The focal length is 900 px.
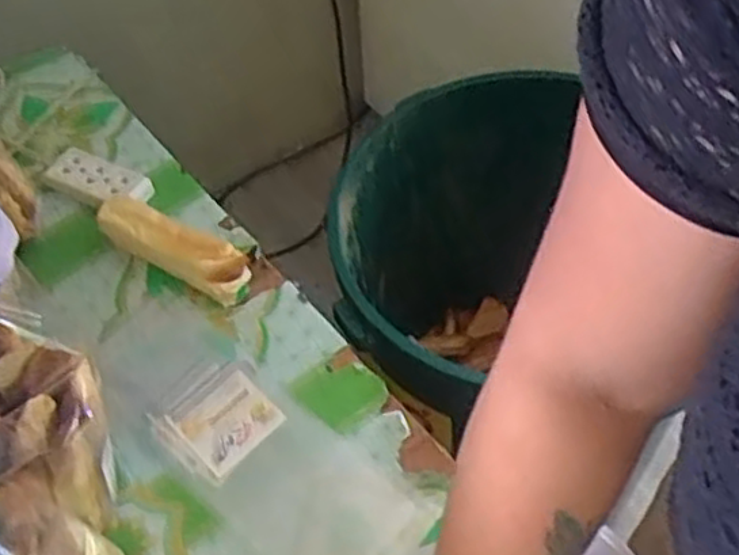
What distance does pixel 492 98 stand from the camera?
1053mm

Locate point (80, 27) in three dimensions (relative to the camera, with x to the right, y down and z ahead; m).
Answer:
(-0.432, -0.373, 1.349)

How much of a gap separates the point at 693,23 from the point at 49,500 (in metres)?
0.462

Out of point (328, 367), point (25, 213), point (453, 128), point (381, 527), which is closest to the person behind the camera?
point (381, 527)

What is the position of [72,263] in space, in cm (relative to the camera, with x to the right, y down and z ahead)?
(-26.6, -1.2, 80.5)

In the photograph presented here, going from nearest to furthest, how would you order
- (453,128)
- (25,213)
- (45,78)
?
(25,213)
(45,78)
(453,128)

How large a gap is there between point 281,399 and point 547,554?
347 mm

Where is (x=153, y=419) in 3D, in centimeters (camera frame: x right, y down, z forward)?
(-17.0, 11.2, 70.9)

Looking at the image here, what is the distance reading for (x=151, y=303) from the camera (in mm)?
771

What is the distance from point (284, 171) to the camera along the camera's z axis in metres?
1.669

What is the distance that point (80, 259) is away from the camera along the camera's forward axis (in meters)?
0.813

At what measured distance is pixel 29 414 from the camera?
0.572 meters

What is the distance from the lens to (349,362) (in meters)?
0.734

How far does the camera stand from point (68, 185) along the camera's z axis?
83.4cm

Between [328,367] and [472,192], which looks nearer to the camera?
[328,367]

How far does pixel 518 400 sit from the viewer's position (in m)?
0.366

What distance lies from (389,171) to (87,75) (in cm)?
34.9

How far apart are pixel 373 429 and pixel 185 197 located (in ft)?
0.989

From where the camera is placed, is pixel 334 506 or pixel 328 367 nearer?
pixel 334 506

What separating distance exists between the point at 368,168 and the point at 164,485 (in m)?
0.475

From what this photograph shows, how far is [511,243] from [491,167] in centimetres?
15.0

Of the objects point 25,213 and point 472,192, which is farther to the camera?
point 472,192

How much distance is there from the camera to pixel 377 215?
43.31 inches
